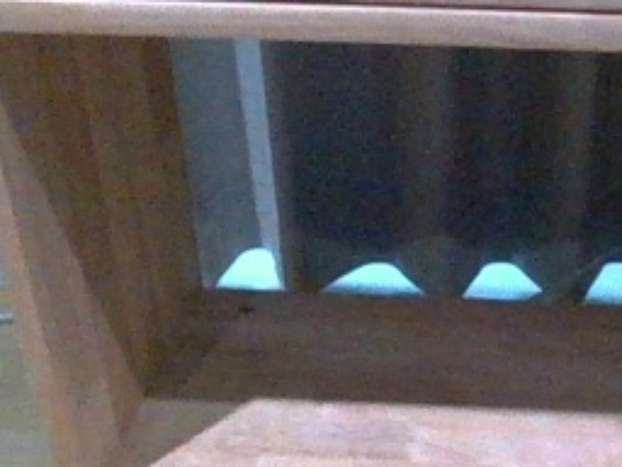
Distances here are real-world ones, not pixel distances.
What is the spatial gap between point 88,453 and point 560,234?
0.434 metres

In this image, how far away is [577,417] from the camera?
0.710 m

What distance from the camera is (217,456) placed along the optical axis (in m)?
0.726

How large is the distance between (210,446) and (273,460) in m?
0.050

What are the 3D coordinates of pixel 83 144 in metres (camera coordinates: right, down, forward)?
(-0.138, -0.054, 0.639)

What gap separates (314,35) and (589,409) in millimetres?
395

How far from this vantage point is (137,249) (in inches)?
28.97

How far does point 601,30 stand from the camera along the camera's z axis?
0.428m

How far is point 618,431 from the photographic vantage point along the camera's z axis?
70.3 cm

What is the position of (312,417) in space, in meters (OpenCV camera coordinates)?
(0.002, 0.143, 0.754)

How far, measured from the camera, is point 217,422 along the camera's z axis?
0.751 meters

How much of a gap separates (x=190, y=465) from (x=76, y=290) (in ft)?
0.536

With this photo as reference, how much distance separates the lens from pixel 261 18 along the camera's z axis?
459mm

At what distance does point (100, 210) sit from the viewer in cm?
67.2

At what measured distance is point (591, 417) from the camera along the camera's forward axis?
2.323ft

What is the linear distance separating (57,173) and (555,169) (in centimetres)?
42.5

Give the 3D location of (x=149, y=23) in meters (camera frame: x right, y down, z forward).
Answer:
(-0.072, -0.096, 0.472)
